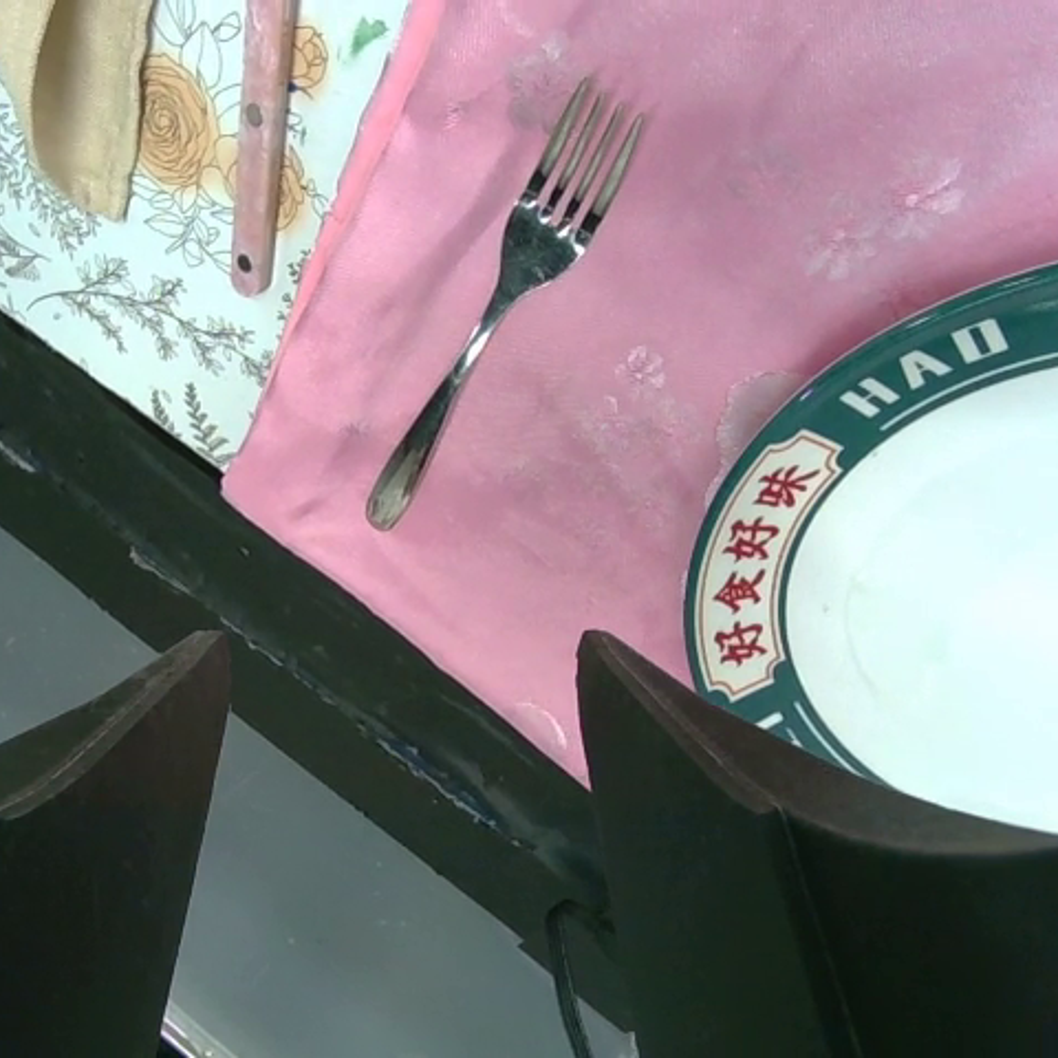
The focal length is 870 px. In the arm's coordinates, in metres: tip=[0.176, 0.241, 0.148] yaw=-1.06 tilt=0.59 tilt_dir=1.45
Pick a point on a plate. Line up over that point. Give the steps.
Plate: at (900, 578)
Spot straight below the gripper: (622, 400)
Gap right in the picture ≈ 0.081 m
Gap up in the picture ≈ -0.035 m
Picture right, in the arm's axes = (cos(yaw), sin(yaw)) = (cos(-1.06), sin(-1.06)) = (0.489, -0.872)
Picture up, in the arm's axes = (-sin(yaw), cos(yaw)) = (0.872, 0.489)
Move = gap right × picture right + gap up × picture up = 0.081 × (0.489, -0.872) + (-0.035) × (0.872, 0.489) = (0.009, -0.088) m
Target = tip + move = (0.176, 0.241) + (0.009, -0.088) = (0.185, 0.153) m
Length of the move = √(0.009² + (-0.088)²) = 0.088 m
Lined up to begin with (within 0.02 m)? 0.088 ≥ 0.02, so no
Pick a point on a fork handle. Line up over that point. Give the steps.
Fork handle: at (395, 486)
Spot straight below the gripper: (622, 400)
Gap right in the picture ≈ -0.075 m
Gap up in the picture ≈ -0.046 m
Picture right, in the arm's axes = (cos(yaw), sin(yaw)) = (cos(-1.06), sin(-1.06)) = (0.489, -0.872)
Picture up, in the arm's axes = (-sin(yaw), cos(yaw)) = (0.872, 0.489)
Move = gap right × picture right + gap up × picture up = -0.075 × (0.489, -0.872) + (-0.046) × (0.872, 0.489) = (-0.077, 0.043) m
Target = tip + move = (0.176, 0.241) + (-0.077, 0.043) = (0.099, 0.284) m
Length of the move = √((-0.077)² + 0.043²) = 0.088 m
Lined up to begin with (within 0.02 m)? 0.088 ≥ 0.02, so no
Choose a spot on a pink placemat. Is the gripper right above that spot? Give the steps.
Pink placemat: at (860, 159)
Spot straight below the gripper: (622, 400)
Gap right in the picture ≈ 0.047 m
Gap up in the picture ≈ 0.068 m
Picture right, in the arm's axes = (cos(yaw), sin(yaw)) = (cos(-1.06), sin(-1.06)) = (0.489, -0.872)
Picture up, in the arm's axes = (-sin(yaw), cos(yaw)) = (0.872, 0.489)
Move = gap right × picture right + gap up × picture up = 0.047 × (0.489, -0.872) + 0.068 × (0.872, 0.489) = (0.082, -0.008) m
Target = tip + move = (0.176, 0.241) + (0.082, -0.008) = (0.258, 0.233) m
Length of the move = √(0.082² + (-0.008)²) = 0.082 m
Lined up (within 0.02 m)? 0.082 ≥ 0.02, so no
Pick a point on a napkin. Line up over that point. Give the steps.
Napkin: at (67, 56)
Spot straight below the gripper: (622, 400)
Gap right in the picture ≈ -0.196 m
Gap up in the picture ≈ 0.086 m
Picture right, in the arm's axes = (cos(yaw), sin(yaw)) = (cos(-1.06), sin(-1.06)) = (0.489, -0.872)
Picture up, in the arm's axes = (-sin(yaw), cos(yaw)) = (0.872, 0.489)
Move = gap right × picture right + gap up × picture up = -0.196 × (0.489, -0.872) + 0.086 × (0.872, 0.489) = (-0.021, 0.213) m
Target = tip + move = (0.176, 0.241) + (-0.021, 0.213) = (0.155, 0.454) m
Length of the move = √((-0.021)² + 0.213²) = 0.214 m
Lined up to begin with (within 0.02 m)? 0.214 ≥ 0.02, so no
